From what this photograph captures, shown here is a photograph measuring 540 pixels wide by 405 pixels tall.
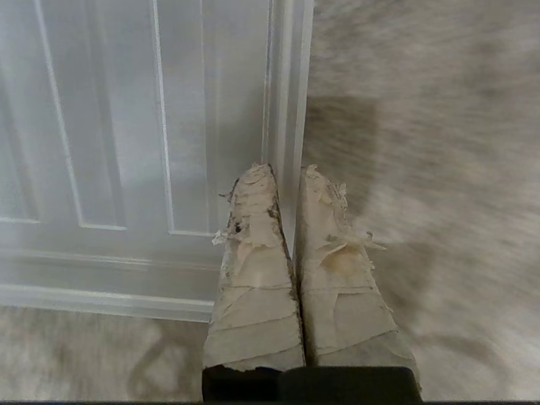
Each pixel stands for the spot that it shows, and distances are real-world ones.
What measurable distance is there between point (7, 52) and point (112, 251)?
0.300ft

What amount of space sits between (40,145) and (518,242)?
8.03 inches

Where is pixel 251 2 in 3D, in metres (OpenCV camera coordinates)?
(-0.006, -0.067, 0.131)

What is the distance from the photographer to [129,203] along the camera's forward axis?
167 mm

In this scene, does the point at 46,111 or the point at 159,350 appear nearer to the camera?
the point at 46,111

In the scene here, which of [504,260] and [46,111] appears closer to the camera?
[46,111]

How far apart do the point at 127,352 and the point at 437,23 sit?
0.203 m

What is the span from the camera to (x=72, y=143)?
0.156 meters

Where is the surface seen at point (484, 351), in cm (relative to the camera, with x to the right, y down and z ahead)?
(10.5, 7.3, 19.6)

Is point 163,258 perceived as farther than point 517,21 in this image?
Yes

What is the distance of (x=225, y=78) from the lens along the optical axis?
0.143 m

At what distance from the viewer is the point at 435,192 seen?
0.523 ft

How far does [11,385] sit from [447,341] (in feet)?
0.781

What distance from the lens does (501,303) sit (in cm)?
18.3

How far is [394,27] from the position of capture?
13.3 centimetres

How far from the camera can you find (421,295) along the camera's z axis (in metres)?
0.182

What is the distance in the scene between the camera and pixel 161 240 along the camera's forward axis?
6.87 inches

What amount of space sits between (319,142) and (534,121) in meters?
0.078

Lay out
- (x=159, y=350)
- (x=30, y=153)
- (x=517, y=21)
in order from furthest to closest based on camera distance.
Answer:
1. (x=159, y=350)
2. (x=30, y=153)
3. (x=517, y=21)

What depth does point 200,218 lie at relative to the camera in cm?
16.9

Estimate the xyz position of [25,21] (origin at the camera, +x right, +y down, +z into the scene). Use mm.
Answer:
(-88, -65, 136)

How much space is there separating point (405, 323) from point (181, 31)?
16.0cm

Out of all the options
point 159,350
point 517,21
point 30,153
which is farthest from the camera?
point 159,350
